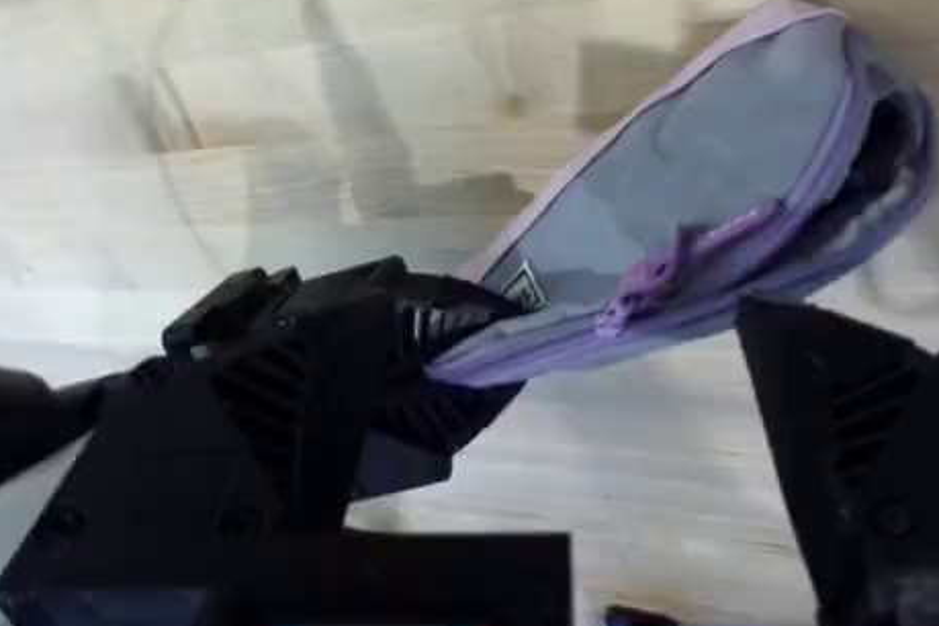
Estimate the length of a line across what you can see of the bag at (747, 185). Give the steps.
True span ≈ 16.5 cm
Edges: (510, 382), (890, 68)
Span in the image = sqrt((890 - 510)^2 + (382 - 68)^2) = 493 px
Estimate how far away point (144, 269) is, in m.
0.487
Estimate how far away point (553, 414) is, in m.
0.413
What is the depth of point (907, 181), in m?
0.218
